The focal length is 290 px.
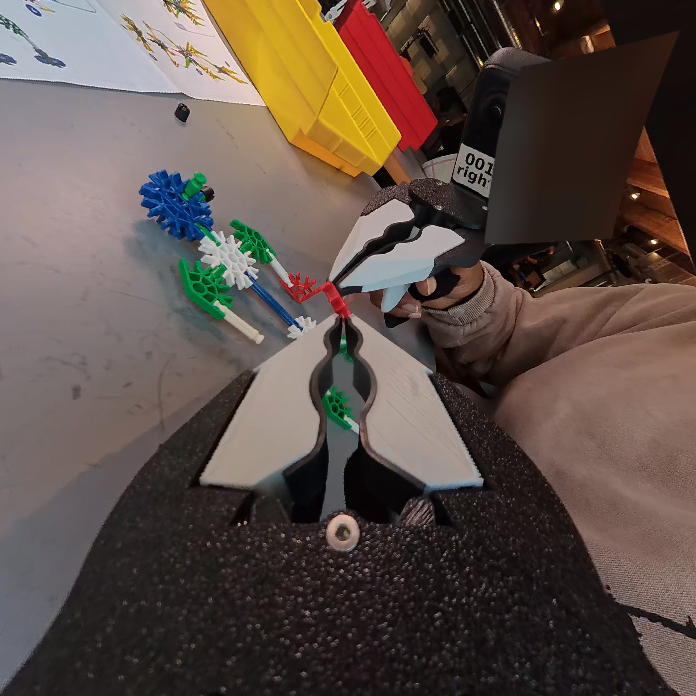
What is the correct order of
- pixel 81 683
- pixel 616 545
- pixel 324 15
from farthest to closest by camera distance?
pixel 324 15 → pixel 616 545 → pixel 81 683

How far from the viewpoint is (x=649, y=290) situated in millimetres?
328

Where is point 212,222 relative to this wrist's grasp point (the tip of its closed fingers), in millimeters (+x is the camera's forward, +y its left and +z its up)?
(21, 81, 60)

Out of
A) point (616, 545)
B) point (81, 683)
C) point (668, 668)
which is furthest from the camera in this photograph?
point (616, 545)

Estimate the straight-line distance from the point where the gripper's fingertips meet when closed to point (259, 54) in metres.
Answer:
0.442

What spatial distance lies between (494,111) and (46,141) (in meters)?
0.256

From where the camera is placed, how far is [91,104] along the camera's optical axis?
0.597ft

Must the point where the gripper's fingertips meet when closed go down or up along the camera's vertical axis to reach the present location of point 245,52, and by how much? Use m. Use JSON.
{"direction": "up", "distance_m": 0.378}

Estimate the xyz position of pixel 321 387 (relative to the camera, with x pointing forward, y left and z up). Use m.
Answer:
(0.100, 0.009, -0.014)

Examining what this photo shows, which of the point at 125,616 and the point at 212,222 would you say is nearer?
the point at 125,616

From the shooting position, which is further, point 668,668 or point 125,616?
point 668,668

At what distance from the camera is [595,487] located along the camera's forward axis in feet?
0.691

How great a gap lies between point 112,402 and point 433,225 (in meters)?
0.208

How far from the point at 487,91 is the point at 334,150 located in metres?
0.287

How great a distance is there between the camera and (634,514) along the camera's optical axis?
0.619 feet

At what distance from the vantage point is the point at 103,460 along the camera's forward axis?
0.359ft

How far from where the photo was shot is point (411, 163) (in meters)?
0.794

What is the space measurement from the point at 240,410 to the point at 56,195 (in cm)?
15.6

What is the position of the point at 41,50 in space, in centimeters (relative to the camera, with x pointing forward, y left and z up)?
(17.4, 18.2, 17.7)

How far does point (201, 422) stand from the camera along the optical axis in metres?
0.078

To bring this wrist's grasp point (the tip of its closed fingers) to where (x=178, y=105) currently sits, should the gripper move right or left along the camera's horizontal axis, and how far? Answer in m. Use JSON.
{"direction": "left", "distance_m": 0.145}

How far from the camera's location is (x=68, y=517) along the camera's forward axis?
3.80 inches

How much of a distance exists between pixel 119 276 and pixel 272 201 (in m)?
0.185

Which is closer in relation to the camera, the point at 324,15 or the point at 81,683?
the point at 81,683

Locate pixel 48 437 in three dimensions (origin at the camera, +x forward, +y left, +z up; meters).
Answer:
(0.102, 0.104, -0.031)

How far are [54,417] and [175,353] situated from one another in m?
0.052

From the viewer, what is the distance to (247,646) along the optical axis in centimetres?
4.0
